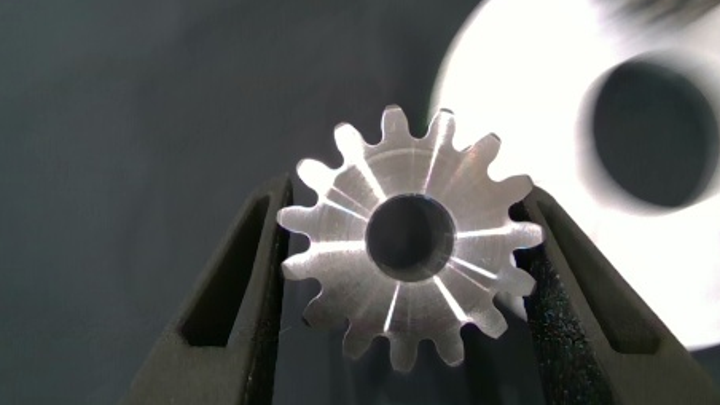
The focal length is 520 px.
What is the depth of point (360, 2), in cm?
18.0
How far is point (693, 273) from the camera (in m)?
0.165
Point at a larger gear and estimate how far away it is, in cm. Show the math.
Position in the image: (416, 283)
Endpoints: (393, 106), (424, 339)
Span in pixels = sqrt((424 - 393)**2 + (339 - 106)**2) = 235 px
Actual span ~ 4.3 cm
Distance from the camera = focal length * actual span / span in pixels = 520 * 4.3 / 235 = 9.5 cm
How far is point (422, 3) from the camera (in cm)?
18.0
